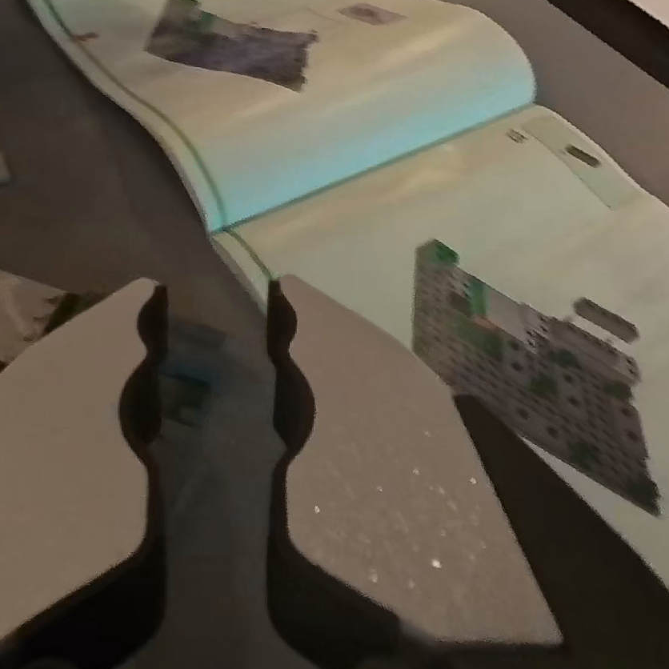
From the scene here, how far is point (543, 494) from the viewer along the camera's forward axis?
0.09 m

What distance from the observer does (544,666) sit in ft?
0.22

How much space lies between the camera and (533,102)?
1.078 feet

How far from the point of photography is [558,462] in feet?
0.71

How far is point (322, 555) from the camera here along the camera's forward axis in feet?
0.24

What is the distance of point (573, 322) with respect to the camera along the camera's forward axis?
0.821 ft

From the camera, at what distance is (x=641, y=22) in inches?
15.34

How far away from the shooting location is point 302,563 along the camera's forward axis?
0.233 feet
